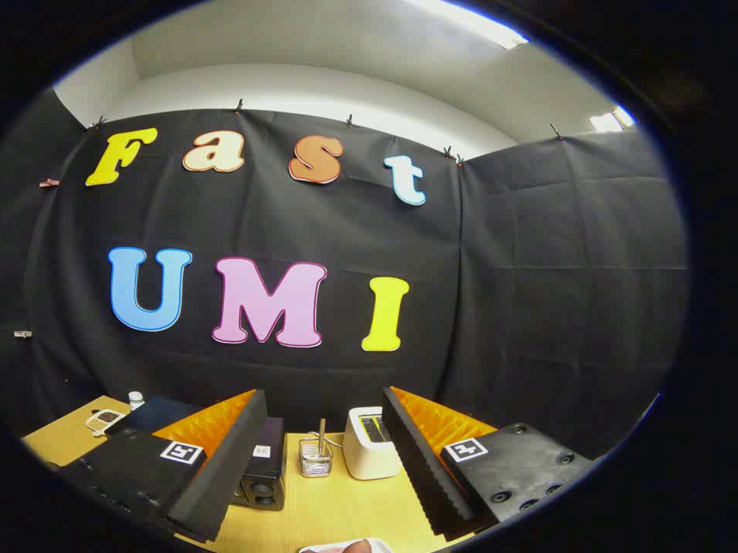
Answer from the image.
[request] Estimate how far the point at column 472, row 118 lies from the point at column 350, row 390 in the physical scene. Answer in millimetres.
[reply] approx. 2501 millimetres
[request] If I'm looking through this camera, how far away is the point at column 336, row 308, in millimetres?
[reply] approx. 832 millimetres
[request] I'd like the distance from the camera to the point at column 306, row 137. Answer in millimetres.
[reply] approx. 871 millimetres
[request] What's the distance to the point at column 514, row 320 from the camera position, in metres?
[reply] approx. 0.887 metres
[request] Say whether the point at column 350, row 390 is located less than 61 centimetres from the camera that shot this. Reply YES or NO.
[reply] NO
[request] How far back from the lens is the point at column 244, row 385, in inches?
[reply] approx. 26.5 inches
